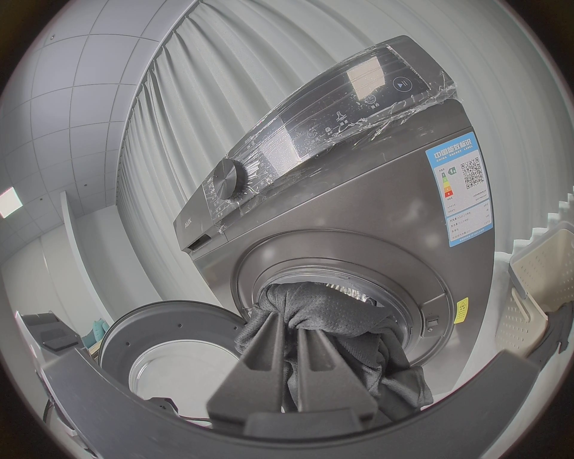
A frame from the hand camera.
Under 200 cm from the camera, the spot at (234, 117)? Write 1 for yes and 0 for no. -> 1
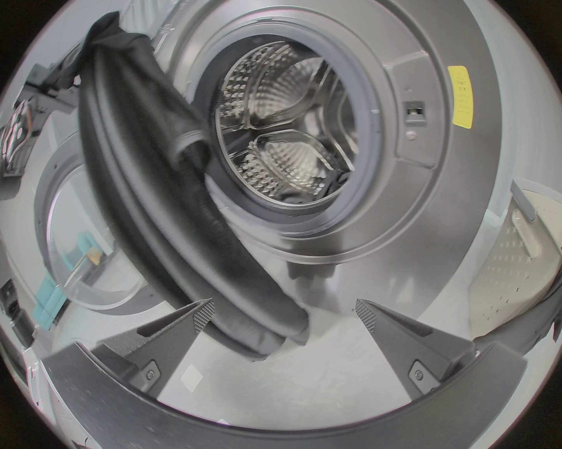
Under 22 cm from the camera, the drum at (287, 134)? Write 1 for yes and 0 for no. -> 0
